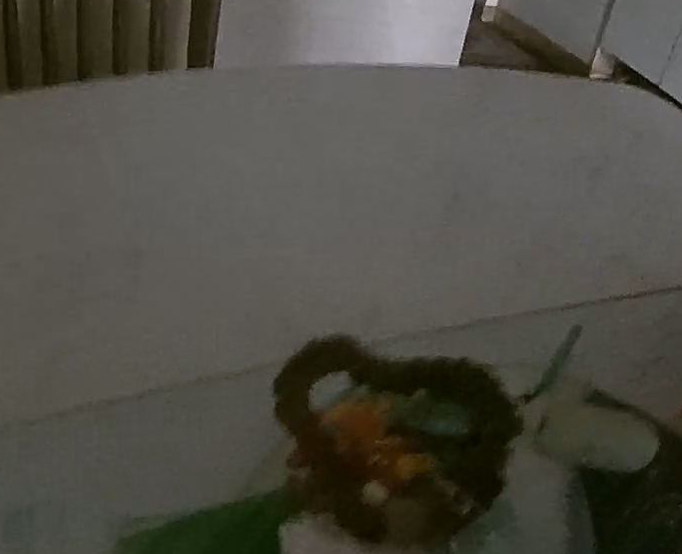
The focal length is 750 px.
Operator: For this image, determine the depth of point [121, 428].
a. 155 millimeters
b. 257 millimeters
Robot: b.
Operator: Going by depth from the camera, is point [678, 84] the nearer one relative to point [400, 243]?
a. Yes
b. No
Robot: b.
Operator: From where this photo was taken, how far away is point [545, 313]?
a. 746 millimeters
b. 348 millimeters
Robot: b.
